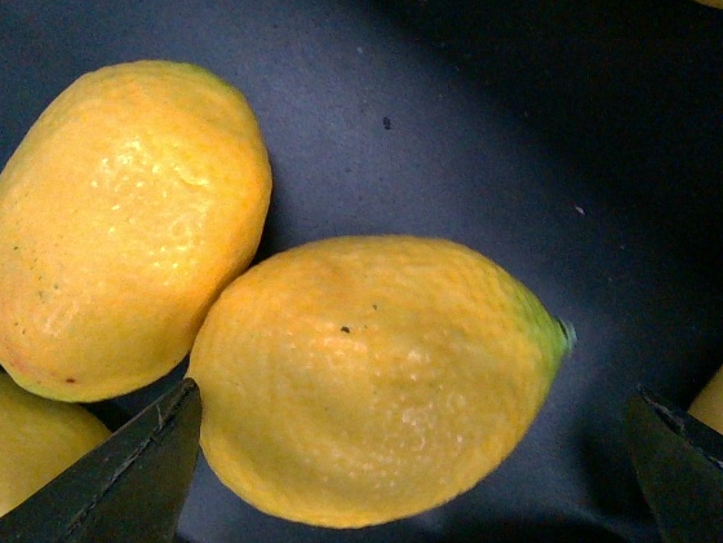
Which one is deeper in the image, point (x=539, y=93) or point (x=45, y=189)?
point (x=539, y=93)
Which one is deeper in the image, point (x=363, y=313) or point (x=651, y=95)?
point (x=651, y=95)
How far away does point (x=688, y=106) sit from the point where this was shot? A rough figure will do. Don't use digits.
one hundred forty-two millimetres
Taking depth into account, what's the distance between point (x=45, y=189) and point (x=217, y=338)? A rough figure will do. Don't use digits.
forty-three millimetres
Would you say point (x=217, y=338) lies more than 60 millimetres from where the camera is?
yes
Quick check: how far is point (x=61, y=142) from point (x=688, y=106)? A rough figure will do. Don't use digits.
one hundred fifty-six millimetres
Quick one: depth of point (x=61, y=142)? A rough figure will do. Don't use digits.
ninety-nine millimetres
